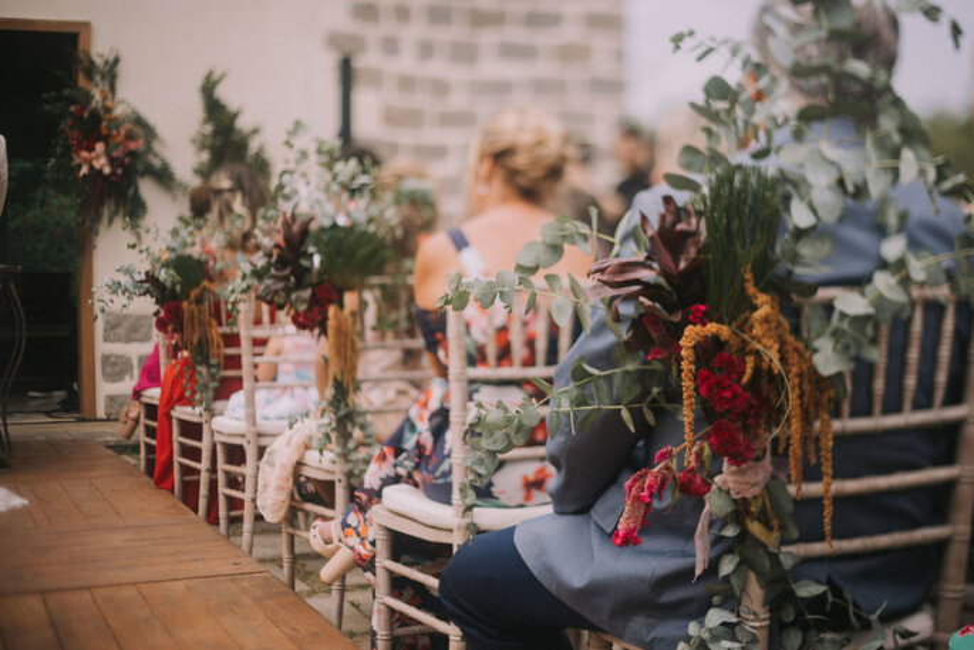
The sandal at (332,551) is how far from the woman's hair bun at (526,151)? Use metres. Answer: roughly 1.077 metres
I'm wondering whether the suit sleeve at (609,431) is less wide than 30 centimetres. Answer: Yes
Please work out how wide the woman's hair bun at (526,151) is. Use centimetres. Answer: I'd estimate 16.7 centimetres.
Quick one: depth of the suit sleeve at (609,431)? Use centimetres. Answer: Somewhere near 222.5 centimetres.
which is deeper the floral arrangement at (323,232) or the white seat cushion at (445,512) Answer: I think the floral arrangement.
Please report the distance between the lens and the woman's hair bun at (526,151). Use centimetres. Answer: Looks like 314.7 centimetres.
